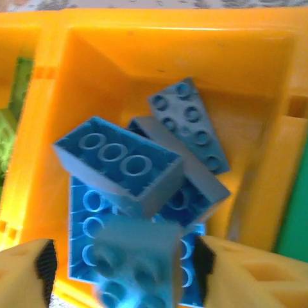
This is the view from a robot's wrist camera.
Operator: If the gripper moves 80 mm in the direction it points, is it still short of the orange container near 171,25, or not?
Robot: nope
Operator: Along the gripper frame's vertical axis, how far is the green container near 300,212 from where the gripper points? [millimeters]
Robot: In the eye-in-hand camera, the up/down gap between the gripper's aim and the green container near 300,212 is 20 mm up.
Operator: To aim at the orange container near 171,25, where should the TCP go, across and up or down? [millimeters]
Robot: The in-plane displacement between the gripper axis and the orange container near 171,25 amounts to 20 mm to the right and 76 mm up.
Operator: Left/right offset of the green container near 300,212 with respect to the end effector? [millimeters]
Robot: The lateral offset of the green container near 300,212 from the gripper fingertips is 57 mm to the right.
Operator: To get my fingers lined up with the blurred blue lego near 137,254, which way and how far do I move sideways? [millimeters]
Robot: Seen from the wrist camera, the blurred blue lego near 137,254 is offset from the fingertips by 4 mm to the right.
